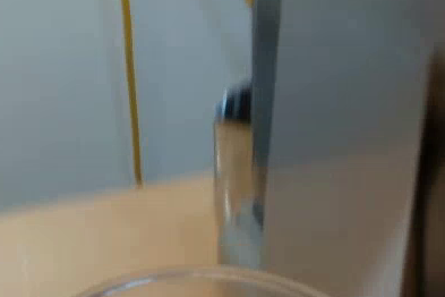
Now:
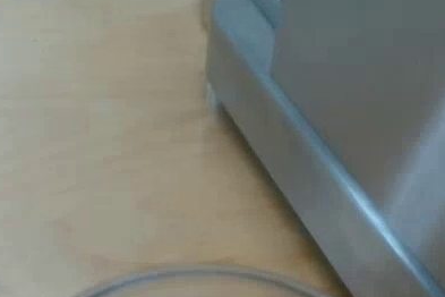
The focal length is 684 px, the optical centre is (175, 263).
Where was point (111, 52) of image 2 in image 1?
[148, 254]
